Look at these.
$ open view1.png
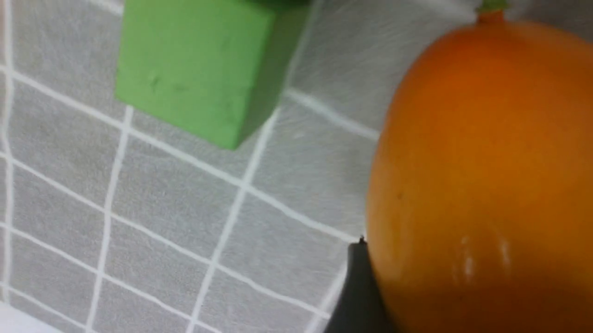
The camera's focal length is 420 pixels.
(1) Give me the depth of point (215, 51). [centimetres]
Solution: 9.5 cm.
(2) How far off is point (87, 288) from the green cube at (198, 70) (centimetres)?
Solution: 15.5 cm.
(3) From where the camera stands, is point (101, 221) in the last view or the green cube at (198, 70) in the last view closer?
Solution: The green cube at (198, 70) in the last view.
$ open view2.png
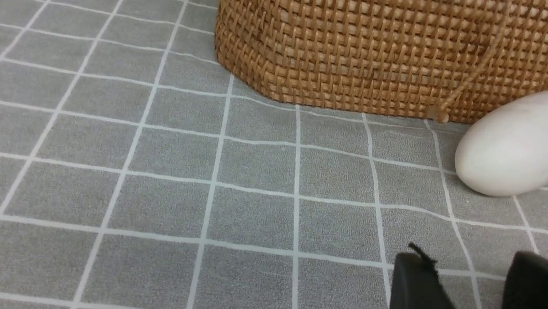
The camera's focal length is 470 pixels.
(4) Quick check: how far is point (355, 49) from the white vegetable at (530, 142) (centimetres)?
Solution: 11.9 cm.
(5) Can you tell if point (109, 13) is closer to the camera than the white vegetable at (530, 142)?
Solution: No.
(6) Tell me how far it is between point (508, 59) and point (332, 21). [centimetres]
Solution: 12.5 cm.
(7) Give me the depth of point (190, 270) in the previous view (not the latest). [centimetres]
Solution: 18.0 cm.
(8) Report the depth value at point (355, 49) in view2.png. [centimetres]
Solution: 30.3 cm.
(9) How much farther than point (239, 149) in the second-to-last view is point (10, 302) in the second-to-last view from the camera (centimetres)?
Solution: 7.9 cm.
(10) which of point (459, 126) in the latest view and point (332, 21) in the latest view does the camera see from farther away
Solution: Point (459, 126) in the latest view.
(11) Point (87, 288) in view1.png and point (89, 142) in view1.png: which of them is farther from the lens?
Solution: Point (87, 288) in view1.png.
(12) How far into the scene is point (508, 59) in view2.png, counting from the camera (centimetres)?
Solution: 31.3 cm.
